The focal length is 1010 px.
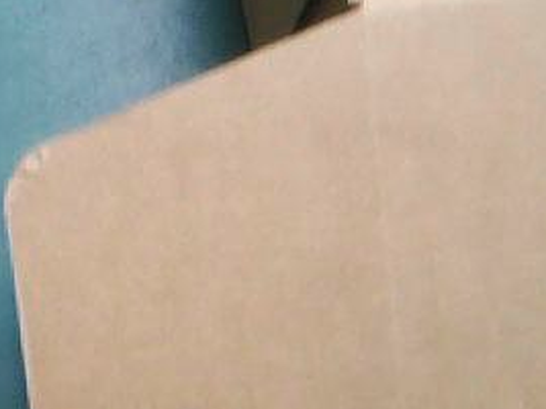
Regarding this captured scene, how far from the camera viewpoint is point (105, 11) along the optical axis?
1.175 ft

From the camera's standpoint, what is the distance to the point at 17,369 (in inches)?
12.42

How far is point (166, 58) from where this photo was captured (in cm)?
35.7

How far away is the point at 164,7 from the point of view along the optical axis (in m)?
0.363

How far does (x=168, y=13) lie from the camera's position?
1.188 ft

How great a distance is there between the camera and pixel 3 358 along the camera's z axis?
0.315 metres
